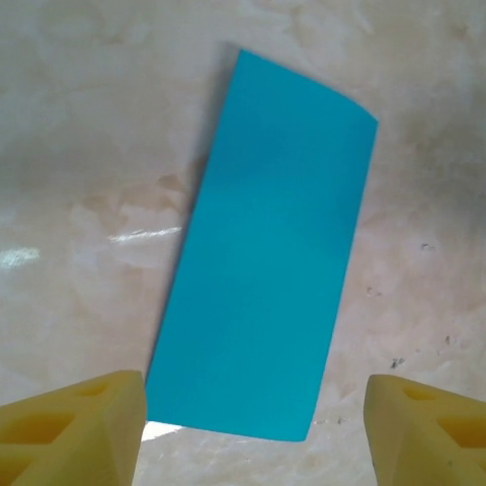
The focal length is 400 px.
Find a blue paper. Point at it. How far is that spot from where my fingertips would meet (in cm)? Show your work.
Where the fingertips would meet: pixel (256, 391), depth ≈ 9.4 cm
Blue paper: pixel (240, 356), depth ≈ 21.5 cm
Ahead = object depth - fingertip depth = 21.5 - 9.4 = 12.1 cm
Right of the fingertips ≈ -0.7 cm
Down from the fingertips ≈ 2.5 cm
Total distance = √(ahead² + right² + down²) = √(12.1² + (-0.7)² + 2.5²) = 12.4 cm
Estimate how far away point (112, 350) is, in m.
0.188
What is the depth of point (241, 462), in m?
0.220
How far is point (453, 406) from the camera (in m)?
0.073
